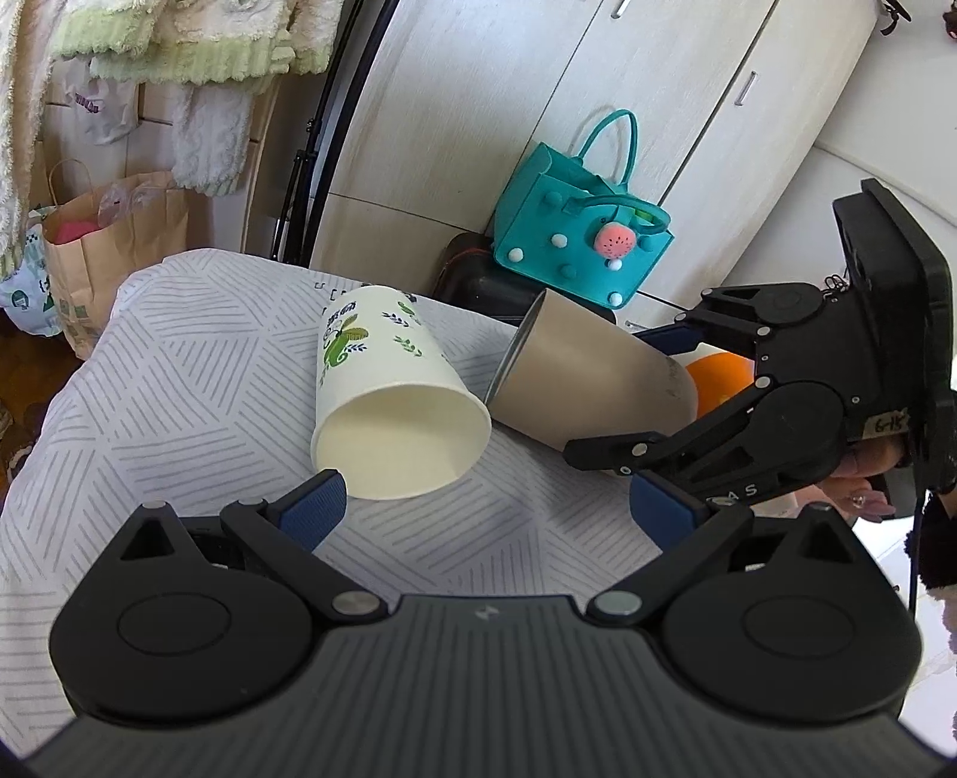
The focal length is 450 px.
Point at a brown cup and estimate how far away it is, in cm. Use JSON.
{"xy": [573, 376], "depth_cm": 20.7}
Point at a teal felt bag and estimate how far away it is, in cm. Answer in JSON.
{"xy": [566, 228], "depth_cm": 72.5}
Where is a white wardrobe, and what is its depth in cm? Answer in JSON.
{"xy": [733, 87], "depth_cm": 73.7}
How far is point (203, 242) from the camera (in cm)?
88.9
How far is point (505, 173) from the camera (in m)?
0.833
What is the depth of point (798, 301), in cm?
18.6
